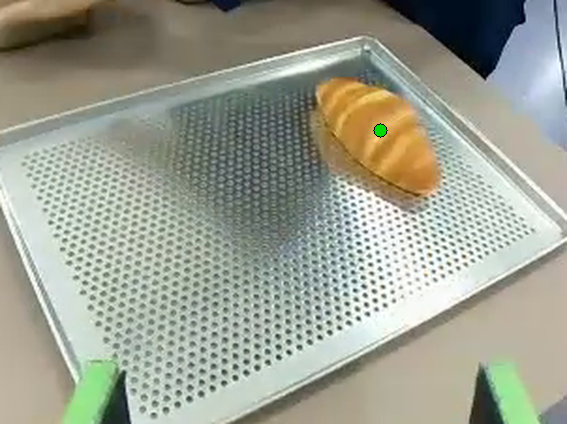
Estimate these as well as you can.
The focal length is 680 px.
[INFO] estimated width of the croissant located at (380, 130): 65 mm
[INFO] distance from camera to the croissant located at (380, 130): 550 mm
